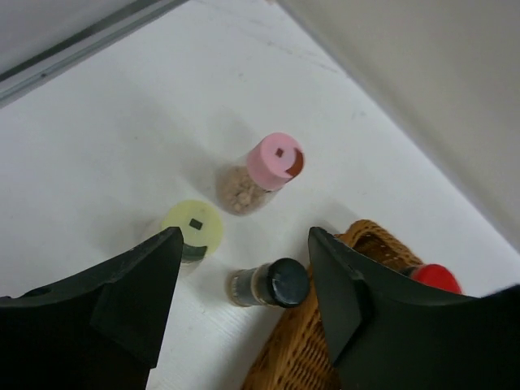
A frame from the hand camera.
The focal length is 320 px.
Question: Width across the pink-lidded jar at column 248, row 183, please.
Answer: around 4.9 cm

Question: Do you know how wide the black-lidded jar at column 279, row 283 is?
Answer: around 3.6 cm

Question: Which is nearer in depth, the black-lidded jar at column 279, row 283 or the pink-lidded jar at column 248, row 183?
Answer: the black-lidded jar

